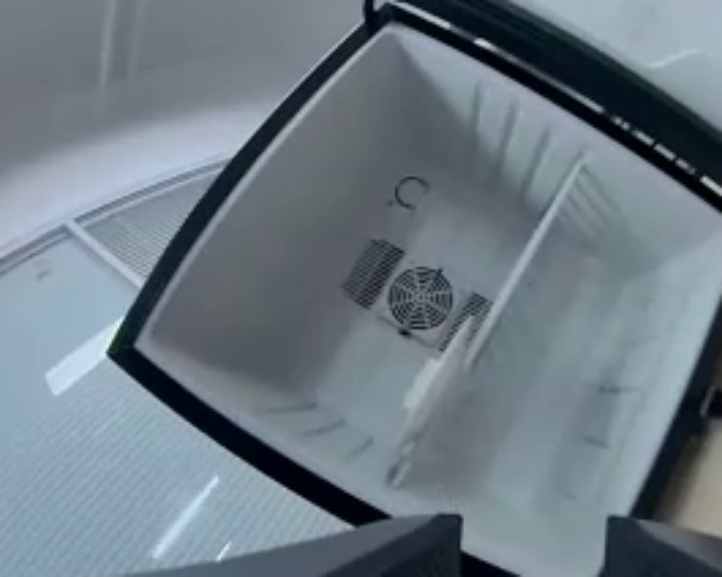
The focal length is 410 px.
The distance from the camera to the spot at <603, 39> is 30.2 cm.
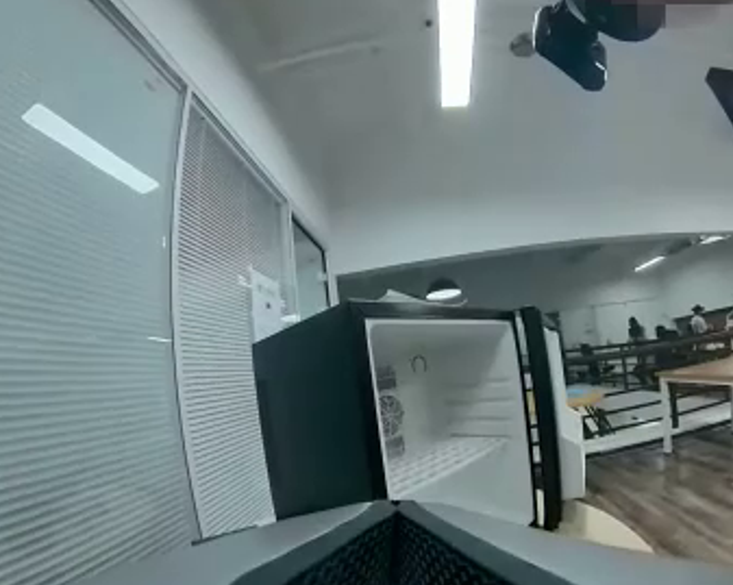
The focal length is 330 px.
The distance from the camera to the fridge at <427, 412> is 70.4 cm.
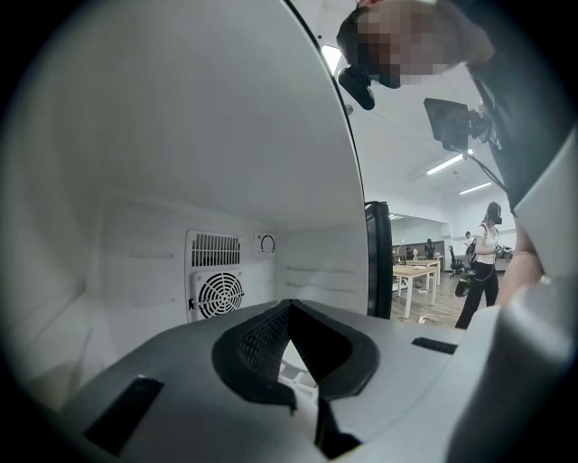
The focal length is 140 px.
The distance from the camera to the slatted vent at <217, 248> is 20.7 cm.
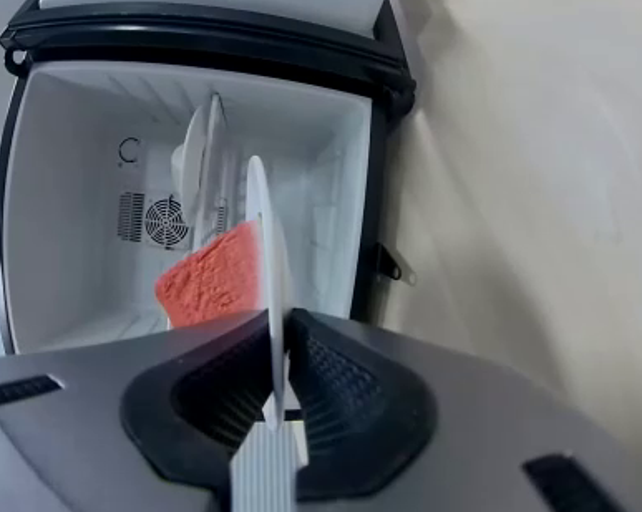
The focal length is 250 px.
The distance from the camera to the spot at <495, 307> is 17.2 cm.
